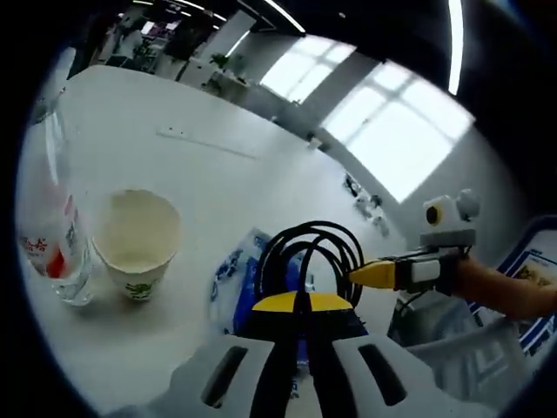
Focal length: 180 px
Pixel column 214, row 208 has a depth from the camera of 264 mm.
Measured from the camera, pixel column 339, row 179 is 1190 mm away.
From pixel column 371, row 138 to pixel column 214, row 208 it is 2518 mm.
